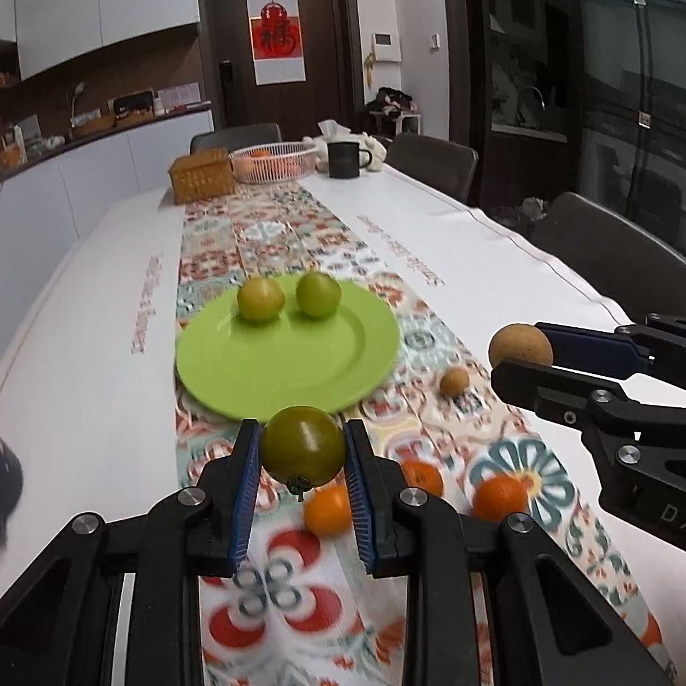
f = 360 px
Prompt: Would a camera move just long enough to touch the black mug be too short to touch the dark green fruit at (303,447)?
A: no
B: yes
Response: A: no

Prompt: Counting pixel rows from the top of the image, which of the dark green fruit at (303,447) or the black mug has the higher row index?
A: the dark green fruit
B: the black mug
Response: A: the dark green fruit

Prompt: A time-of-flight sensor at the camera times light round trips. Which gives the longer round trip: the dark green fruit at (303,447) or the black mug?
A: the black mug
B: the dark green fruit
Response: A: the black mug

